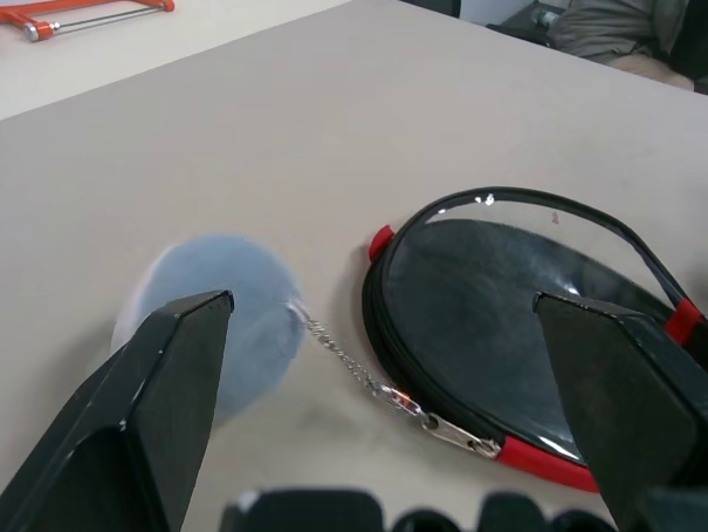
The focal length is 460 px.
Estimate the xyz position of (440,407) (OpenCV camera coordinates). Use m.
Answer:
(0.039, 0.064, 0.209)

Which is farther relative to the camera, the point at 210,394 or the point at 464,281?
the point at 464,281

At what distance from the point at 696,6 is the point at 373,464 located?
1217mm

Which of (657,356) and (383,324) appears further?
(383,324)

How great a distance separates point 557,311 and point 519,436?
12.5 centimetres

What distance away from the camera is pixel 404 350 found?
225 millimetres

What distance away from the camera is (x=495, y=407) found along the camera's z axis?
211mm

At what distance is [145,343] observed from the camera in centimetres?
6.9

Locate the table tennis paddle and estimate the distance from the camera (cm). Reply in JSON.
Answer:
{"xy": [501, 306], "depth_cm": 26.2}

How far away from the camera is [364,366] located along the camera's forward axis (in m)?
0.228

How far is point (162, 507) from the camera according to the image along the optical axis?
64 millimetres

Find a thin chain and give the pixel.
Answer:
(344, 360)

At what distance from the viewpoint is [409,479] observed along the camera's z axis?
0.191 m

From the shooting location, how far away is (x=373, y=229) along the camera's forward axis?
0.986 feet

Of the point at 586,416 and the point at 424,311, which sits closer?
the point at 586,416

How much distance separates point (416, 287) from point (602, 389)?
0.591 ft

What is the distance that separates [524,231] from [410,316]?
11.8 centimetres

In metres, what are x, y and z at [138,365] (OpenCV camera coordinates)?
(-0.031, 0.014, 0.065)

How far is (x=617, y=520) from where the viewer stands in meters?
0.074
